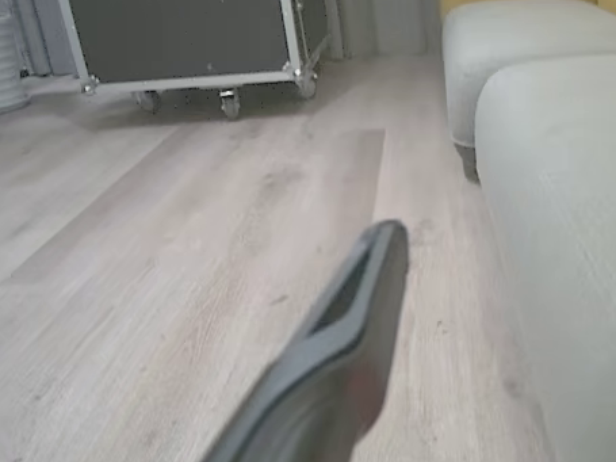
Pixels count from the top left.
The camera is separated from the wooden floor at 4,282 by 61.8 in.
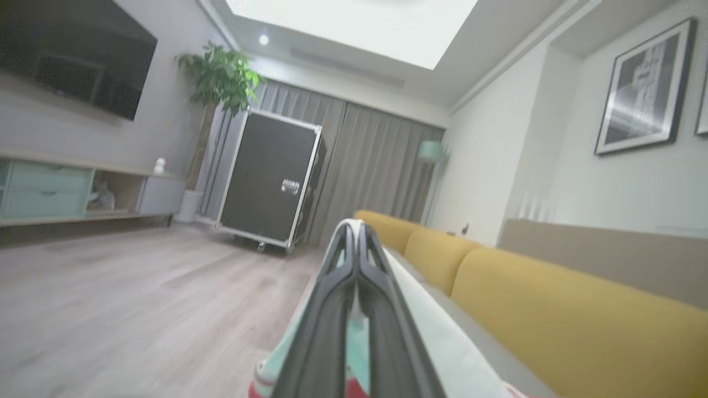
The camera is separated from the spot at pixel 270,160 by 98.6 in.
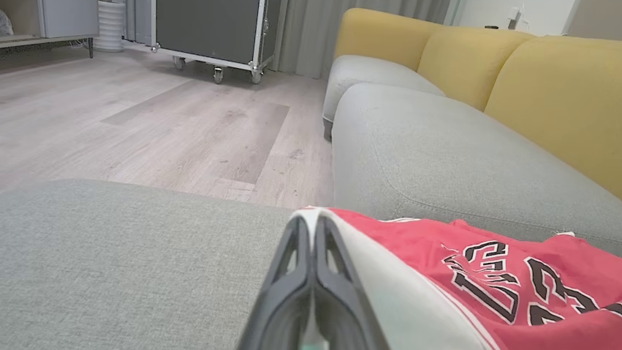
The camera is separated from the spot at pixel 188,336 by 8.0 in.
